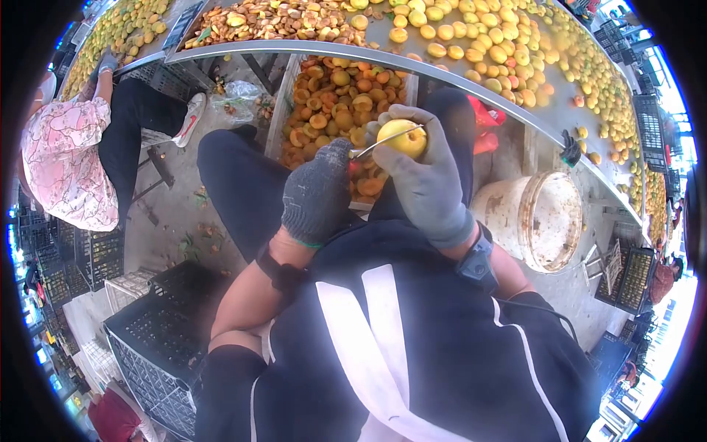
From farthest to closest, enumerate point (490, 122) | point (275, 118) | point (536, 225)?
point (536, 225), point (490, 122), point (275, 118)

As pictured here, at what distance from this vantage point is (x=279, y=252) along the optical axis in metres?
0.263

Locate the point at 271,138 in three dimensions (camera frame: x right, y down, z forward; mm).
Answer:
(-211, -202, 502)

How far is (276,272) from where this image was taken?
25.7 cm

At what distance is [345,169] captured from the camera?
229 mm

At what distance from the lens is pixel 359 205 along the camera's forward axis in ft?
1.691

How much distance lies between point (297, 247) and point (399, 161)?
0.153m

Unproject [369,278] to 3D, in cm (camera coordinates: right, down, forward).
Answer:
(1.2, 5.9, 22.8)

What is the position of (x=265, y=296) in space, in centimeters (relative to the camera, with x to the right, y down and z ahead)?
(-11.5, 9.4, 25.4)

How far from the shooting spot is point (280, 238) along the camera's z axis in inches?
10.56

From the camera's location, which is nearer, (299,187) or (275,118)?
(299,187)

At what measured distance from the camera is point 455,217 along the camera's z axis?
212mm

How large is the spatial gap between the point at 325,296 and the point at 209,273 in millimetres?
768

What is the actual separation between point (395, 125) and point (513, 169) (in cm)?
96.6

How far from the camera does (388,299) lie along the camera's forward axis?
0.662 ft

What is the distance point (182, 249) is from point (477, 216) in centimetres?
119.1

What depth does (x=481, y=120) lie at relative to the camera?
0.648 m

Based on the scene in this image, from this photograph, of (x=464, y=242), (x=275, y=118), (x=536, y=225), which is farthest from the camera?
(x=536, y=225)

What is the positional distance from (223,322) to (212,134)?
330 millimetres

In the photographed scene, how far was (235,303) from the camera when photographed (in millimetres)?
258

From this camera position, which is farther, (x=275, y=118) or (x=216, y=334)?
(x=275, y=118)

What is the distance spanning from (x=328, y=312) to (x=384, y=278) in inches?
2.69
